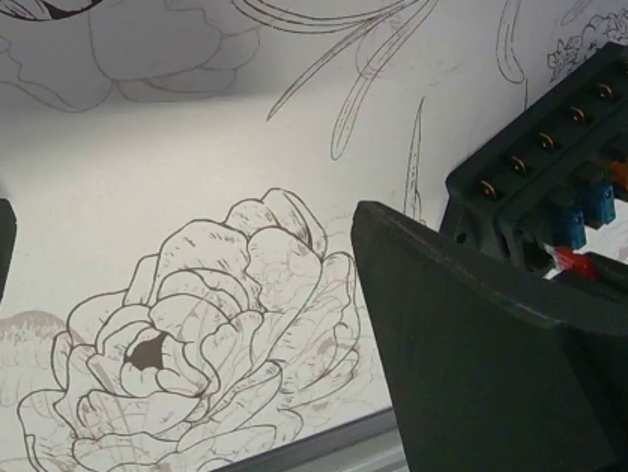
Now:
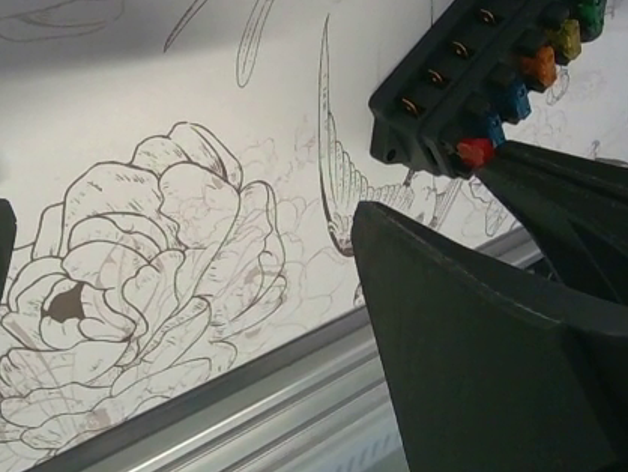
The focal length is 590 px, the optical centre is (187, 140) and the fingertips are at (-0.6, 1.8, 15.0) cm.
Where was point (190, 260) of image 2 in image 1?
[268, 323]
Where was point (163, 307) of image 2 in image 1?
[236, 367]
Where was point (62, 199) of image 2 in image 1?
[158, 250]
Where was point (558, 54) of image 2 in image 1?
out of view
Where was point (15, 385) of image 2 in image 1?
[90, 427]
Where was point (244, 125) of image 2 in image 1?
[333, 196]
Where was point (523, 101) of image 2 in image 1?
[608, 204]
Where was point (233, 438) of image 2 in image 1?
out of view
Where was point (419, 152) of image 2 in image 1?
[493, 239]
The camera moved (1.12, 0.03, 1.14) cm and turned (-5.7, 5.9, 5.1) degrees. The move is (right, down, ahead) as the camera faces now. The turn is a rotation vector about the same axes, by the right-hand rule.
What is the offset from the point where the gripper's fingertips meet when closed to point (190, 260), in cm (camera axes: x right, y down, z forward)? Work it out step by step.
In image 1: (268, 323)
Lens distortion: small
Corrected for the turn = (268, 323) rotated by (5.7, -5.9, -5.1) degrees = (218, 254)
Parallax in x = 218 - 190 = 28 px
Pixels from centre = 218 - 187 = 31 px
Depth = (focal length × move right - pixels from centre × move ahead) / parallax = (590 × 1.12 - 31 × 1.14) / 28 = (660.8 - 35.34) / 28 = 625.46 / 28 = 22.3 cm
Right of the camera = (x - centre x) × depth / focal length = (190 - 187) × 22.3 / 590 = 0.1 cm
Down from the camera = (y - centre y) × depth / focal length = (260 - 140) × 22.3 / 590 = 4.5 cm
From the fingertips = (right, down, depth) - fingertips = (0.1, 4.5, 22.3) - (-0.6, 1.8, 15.0) = (0.7, 2.7, 7.3) cm
Between the fingers? no
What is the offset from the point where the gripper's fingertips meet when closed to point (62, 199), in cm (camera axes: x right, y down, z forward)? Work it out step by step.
In image 1: (158, 250)
Lens distortion: small
Corrected for the turn = (158, 250) rotated by (5.7, -5.9, -5.1) degrees = (105, 196)
Parallax in x = 105 - 62 = 43 px
Pixels from centre = 105 - 187 = -82 px
Depth = (focal length × move right - pixels from centre × move ahead) / parallax = (590 × 1.12 - (-82) × 1.14) / 43 = (660.8 - (-93.48)) / 43 = 754.28 / 43 = 17.5 cm
Right of the camera = (x - centre x) × depth / focal length = (62 - 187) × 17.5 / 590 = -3.7 cm
Down from the camera = (y - centre y) × depth / focal length = (199 - 140) × 17.5 / 590 = 1.8 cm
From the fingertips = (right, down, depth) - fingertips = (-3.7, 1.8, 17.5) - (-0.6, 1.8, 15.0) = (-3.1, 0.0, 2.5) cm
Between the fingers? no
